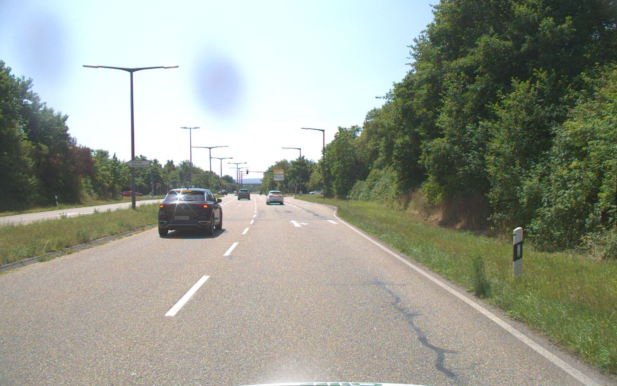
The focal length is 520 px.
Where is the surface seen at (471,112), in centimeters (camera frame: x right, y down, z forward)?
(593, -279, 1950)

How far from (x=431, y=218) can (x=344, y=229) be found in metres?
7.80

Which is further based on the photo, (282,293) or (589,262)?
(589,262)

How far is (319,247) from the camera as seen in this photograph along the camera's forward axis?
13.8 m

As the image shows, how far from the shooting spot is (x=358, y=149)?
245 feet

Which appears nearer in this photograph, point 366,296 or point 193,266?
point 366,296

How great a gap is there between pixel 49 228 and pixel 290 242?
8.65m

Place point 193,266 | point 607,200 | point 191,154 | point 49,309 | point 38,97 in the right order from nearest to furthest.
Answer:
point 49,309
point 193,266
point 607,200
point 38,97
point 191,154

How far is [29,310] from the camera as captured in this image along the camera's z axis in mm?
6603

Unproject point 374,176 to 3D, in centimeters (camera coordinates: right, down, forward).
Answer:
(726, -151, 6157)

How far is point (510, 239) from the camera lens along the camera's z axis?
54.6ft

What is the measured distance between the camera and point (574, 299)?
6.02 m

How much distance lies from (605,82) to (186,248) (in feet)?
43.3

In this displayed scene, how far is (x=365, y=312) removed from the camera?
21.5 ft

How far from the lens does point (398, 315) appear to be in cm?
655

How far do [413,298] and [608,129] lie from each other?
948cm

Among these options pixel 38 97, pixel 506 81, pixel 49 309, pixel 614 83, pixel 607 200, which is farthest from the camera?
pixel 38 97

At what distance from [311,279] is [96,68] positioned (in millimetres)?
28975

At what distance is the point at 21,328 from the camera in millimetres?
5891

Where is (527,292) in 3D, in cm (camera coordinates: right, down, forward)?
(273, 125, 663)

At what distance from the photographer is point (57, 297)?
7.49 m

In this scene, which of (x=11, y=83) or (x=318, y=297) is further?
(x=11, y=83)

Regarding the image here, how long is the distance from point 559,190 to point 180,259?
10.3 m
